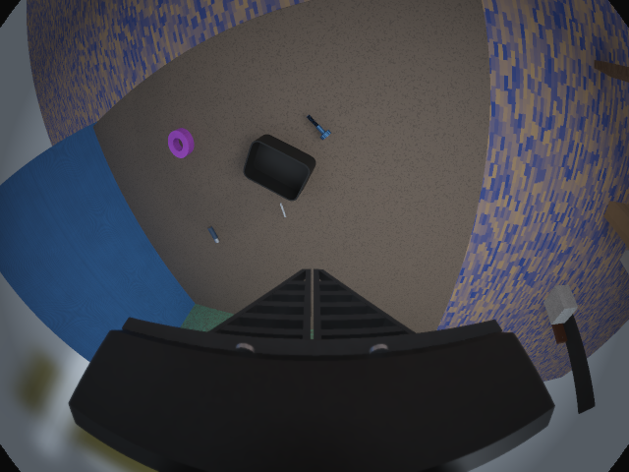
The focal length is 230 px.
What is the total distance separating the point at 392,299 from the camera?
58.3 centimetres

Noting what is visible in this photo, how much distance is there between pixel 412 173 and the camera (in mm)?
364

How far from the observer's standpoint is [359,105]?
0.32m

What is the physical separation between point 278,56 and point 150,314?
3.161 ft

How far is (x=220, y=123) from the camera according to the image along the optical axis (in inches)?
15.47

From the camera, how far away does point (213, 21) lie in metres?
0.79

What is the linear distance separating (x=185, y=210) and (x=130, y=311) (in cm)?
48.7

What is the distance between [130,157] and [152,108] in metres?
0.21

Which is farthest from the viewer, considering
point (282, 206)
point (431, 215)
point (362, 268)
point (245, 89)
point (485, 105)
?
point (362, 268)

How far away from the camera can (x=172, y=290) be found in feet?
2.85

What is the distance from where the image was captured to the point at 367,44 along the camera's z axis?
25.2 cm

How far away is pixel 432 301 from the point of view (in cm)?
54.9

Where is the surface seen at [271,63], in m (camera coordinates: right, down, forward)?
(-0.069, -0.277, 0.302)

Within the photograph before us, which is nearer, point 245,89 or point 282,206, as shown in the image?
point 245,89

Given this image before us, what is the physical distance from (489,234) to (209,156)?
1508 millimetres

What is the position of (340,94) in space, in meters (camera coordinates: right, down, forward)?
(0.040, -0.217, 0.314)

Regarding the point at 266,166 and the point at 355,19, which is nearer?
the point at 355,19
